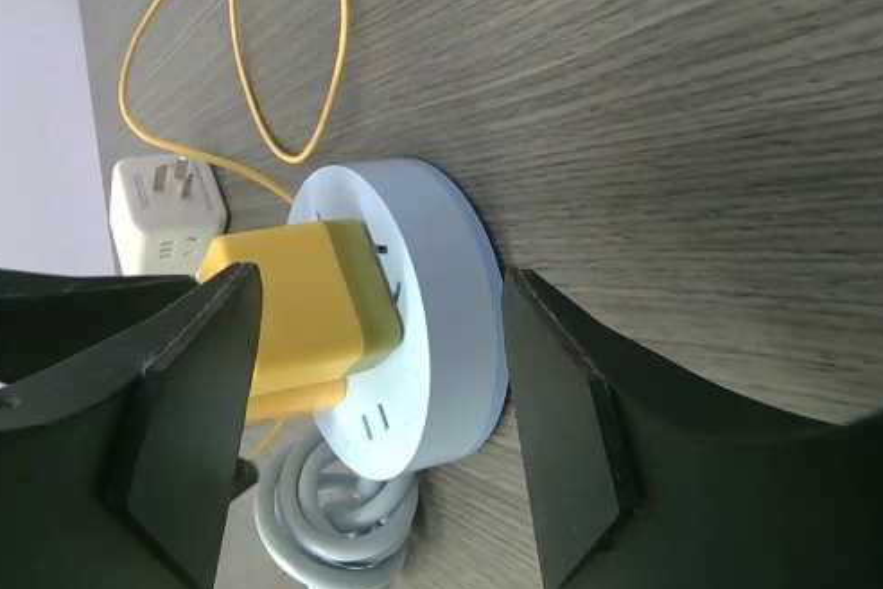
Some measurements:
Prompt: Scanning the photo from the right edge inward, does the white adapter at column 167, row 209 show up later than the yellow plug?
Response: yes

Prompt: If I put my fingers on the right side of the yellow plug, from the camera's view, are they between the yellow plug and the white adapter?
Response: no

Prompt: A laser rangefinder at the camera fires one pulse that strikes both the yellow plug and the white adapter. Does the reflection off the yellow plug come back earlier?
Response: yes

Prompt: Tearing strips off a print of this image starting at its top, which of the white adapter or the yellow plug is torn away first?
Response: the white adapter

